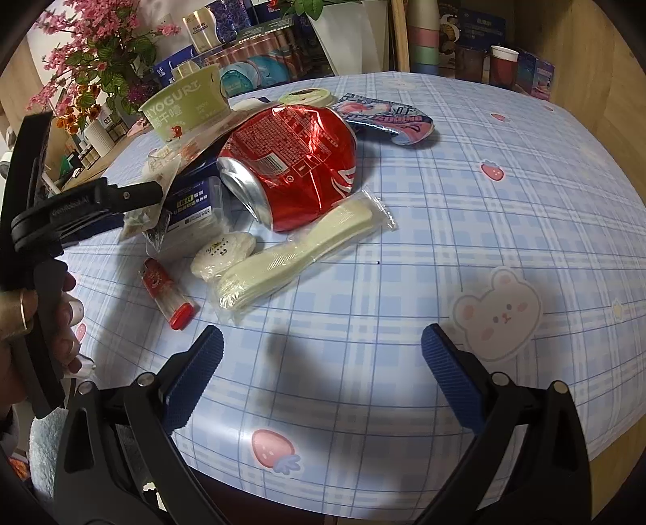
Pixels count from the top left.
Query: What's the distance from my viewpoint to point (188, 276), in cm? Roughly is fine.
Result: 18
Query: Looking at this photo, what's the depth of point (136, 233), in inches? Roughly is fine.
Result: 7
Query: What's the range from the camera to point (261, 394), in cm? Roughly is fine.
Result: 12
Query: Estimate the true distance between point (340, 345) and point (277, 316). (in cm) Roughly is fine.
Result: 4
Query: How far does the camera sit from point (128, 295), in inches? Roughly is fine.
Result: 7
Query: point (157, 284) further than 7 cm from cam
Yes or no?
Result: yes
